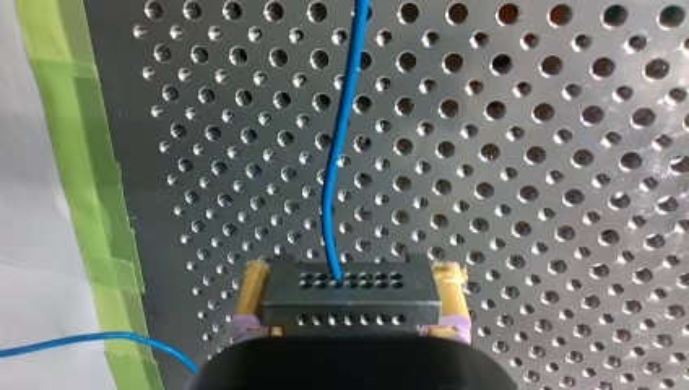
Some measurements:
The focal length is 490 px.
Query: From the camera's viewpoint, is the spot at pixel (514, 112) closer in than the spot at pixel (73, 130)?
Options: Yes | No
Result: Yes
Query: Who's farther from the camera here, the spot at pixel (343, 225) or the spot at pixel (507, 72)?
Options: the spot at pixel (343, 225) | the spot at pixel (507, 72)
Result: the spot at pixel (343, 225)
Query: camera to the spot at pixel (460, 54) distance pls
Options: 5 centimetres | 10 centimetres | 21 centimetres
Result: 21 centimetres
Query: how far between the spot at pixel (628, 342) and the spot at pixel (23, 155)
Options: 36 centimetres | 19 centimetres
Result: 36 centimetres
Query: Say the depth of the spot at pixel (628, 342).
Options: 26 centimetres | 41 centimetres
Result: 26 centimetres
